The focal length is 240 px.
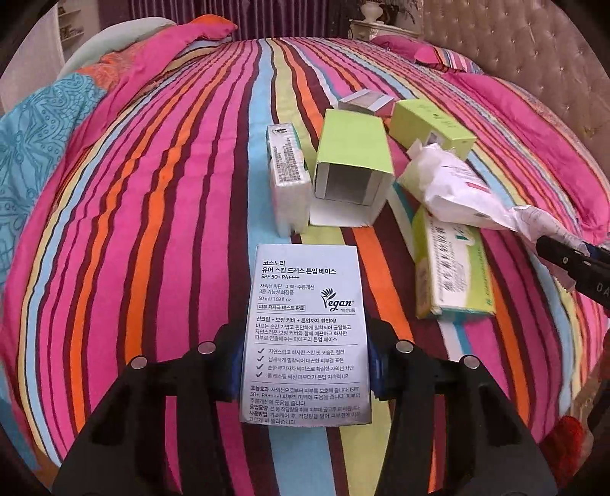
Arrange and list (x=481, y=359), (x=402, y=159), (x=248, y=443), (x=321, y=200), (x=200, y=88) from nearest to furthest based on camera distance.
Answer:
(x=248, y=443)
(x=481, y=359)
(x=321, y=200)
(x=402, y=159)
(x=200, y=88)

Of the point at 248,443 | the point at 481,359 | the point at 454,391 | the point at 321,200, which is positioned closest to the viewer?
the point at 454,391

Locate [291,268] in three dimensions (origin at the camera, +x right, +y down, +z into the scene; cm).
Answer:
(-0.5, 0.8, 9.7)

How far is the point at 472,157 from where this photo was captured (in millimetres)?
245

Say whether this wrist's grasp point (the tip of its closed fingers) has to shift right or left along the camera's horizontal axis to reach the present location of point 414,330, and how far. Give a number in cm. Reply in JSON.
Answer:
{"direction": "right", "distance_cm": 7.0}

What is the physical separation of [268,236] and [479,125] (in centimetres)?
48.0

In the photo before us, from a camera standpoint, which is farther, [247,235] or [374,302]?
[247,235]

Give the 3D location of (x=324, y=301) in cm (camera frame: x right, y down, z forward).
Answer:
(0.8, 2.0, 8.8)

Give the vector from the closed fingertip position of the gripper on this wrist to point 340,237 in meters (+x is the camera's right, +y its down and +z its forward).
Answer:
(0.027, -0.042, 0.037)

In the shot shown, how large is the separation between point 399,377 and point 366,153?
0.407 ft

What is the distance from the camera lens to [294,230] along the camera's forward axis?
166mm

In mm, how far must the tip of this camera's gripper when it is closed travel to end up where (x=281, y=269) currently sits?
44

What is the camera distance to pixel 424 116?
19.5 cm

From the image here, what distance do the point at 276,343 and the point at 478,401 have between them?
0.237 ft

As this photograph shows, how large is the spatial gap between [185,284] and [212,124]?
0.219 metres

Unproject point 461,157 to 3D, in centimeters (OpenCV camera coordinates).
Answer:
(17.4, -10.0, 20.2)

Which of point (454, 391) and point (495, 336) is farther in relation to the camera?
point (495, 336)

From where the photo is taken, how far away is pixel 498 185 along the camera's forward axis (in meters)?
0.217

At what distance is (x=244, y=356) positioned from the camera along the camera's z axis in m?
0.077

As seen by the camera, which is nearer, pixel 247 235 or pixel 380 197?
pixel 380 197

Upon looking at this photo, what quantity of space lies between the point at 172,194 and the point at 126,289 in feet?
0.316

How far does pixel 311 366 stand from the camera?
74 millimetres

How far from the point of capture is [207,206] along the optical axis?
0.180m

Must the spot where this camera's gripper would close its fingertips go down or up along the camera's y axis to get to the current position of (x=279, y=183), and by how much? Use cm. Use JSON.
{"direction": "up", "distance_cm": 7.1}

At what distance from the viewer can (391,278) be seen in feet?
0.494

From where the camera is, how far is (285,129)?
157 millimetres

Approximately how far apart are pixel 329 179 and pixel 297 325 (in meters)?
0.110
